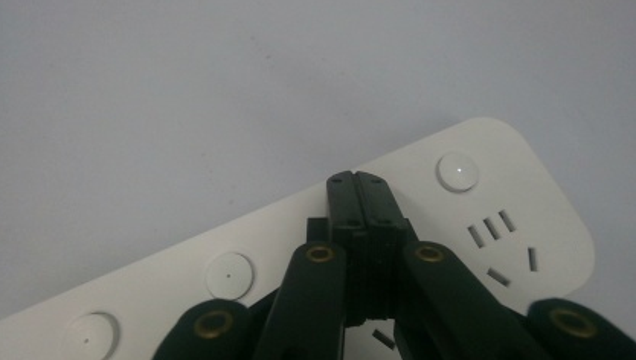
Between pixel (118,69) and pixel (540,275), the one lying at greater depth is pixel (118,69).
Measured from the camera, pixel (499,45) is 17.5 centimeters away.
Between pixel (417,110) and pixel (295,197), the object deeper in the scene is pixel (417,110).
